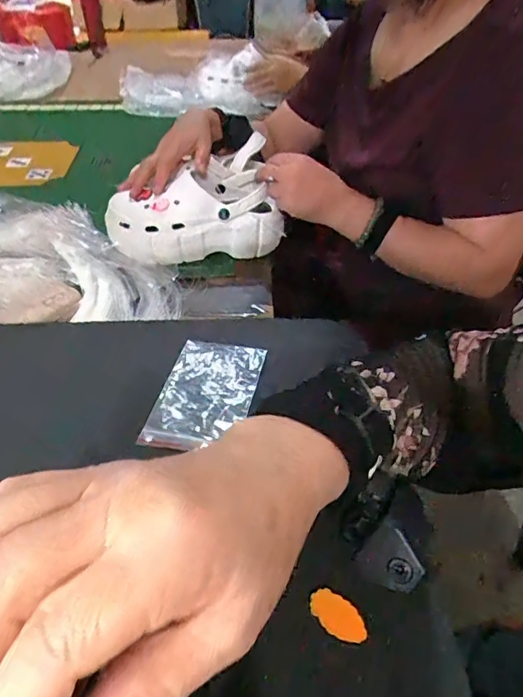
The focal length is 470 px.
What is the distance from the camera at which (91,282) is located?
2.146ft

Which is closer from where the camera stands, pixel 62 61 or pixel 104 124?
pixel 104 124

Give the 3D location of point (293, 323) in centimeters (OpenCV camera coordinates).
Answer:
(2.9, -2.3, 42.7)

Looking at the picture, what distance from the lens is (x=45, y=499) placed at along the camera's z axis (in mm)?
143

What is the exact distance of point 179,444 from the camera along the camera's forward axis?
0.335 metres

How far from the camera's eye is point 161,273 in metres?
0.673

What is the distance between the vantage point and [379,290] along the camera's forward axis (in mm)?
734

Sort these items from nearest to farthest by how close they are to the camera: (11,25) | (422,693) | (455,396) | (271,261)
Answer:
(422,693), (455,396), (271,261), (11,25)

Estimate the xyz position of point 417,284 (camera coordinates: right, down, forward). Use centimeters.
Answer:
(24.1, -9.9, 73.1)

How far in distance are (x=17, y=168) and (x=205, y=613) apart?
1.106 metres

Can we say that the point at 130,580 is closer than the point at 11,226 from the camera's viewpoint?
Yes

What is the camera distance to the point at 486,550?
0.262m

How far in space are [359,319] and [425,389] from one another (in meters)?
0.491

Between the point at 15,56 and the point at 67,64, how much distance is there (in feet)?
0.612

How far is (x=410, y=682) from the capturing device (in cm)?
24.9

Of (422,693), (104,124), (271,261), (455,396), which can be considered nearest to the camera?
(422,693)

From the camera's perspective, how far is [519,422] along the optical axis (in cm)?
26.8

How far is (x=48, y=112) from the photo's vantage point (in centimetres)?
129.0

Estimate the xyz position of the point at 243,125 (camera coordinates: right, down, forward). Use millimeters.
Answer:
(-31, -383, 814)

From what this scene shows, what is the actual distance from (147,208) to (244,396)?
0.420m

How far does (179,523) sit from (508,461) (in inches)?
8.42

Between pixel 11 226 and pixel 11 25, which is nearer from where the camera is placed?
pixel 11 226
